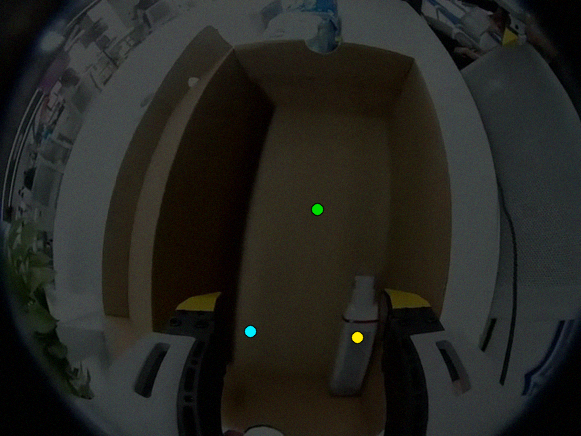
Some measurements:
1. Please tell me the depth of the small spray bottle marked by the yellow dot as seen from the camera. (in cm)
11.7 centimetres
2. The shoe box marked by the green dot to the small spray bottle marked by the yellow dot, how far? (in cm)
11.3 centimetres
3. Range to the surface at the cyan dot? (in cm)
15.0 centimetres
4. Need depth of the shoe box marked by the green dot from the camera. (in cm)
16.8 centimetres
